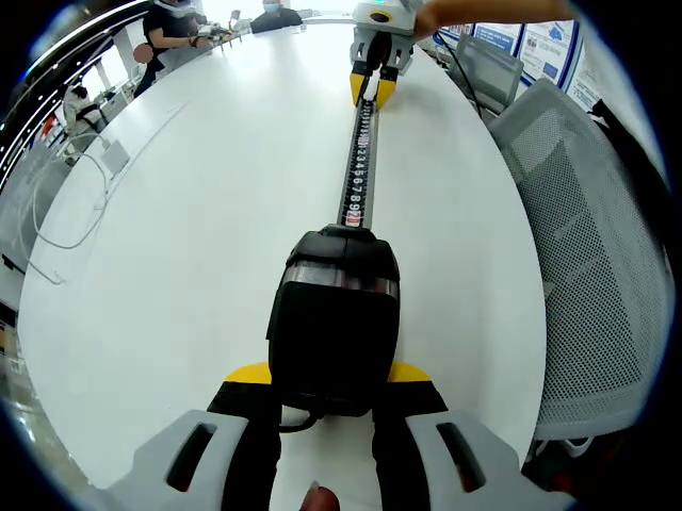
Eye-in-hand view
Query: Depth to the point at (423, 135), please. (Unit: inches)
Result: It's about 9.6 inches away.
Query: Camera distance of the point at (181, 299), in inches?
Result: The camera is 6.4 inches from the point at (181, 299).
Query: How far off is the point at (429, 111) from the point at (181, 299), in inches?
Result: It's about 16.0 inches.
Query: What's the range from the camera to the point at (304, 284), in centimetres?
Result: Roughly 6.5 centimetres from the viewpoint.
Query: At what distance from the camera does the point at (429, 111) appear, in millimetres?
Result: Estimated at 275 millimetres.
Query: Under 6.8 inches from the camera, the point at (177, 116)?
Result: no
